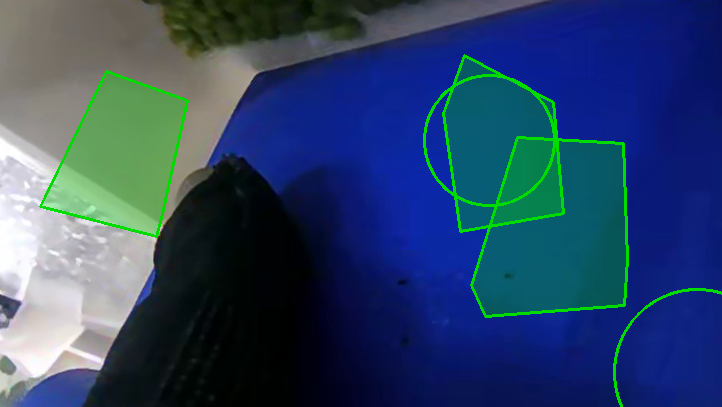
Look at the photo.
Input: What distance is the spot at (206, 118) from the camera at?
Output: The depth is 16.7 centimeters.
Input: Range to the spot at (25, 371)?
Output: Approximately 111.4 centimeters.
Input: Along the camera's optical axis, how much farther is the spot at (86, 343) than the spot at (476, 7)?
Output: The spot at (86, 343) is 97.3 centimeters farther back.
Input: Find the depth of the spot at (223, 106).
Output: The depth is 17.0 centimeters.
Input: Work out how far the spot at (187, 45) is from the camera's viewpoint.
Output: It's 15.9 centimeters away.
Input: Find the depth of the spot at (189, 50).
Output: 16.0 centimeters, roughly.
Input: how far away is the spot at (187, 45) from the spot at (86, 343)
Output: approx 106.9 centimeters
